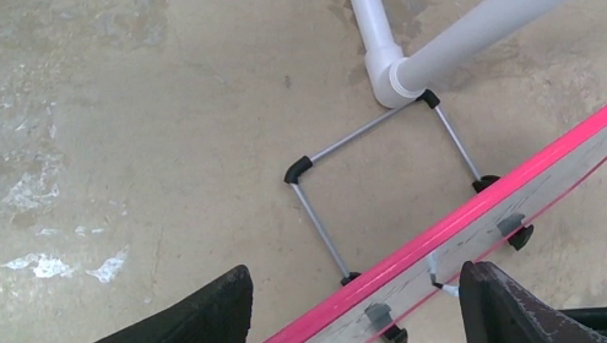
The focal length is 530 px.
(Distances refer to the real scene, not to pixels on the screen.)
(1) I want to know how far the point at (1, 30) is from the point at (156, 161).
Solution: 5.2 inches.
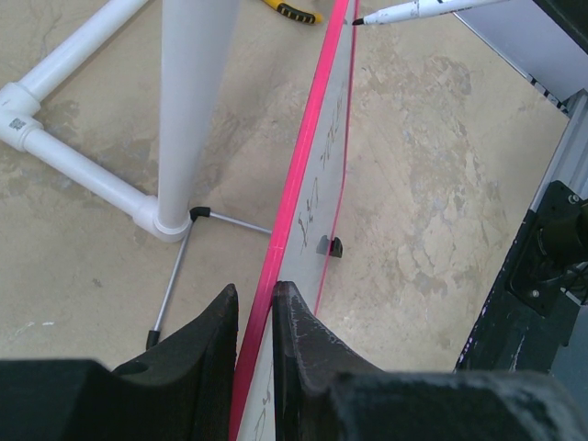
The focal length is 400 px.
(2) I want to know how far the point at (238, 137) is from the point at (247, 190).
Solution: 2.6 inches.
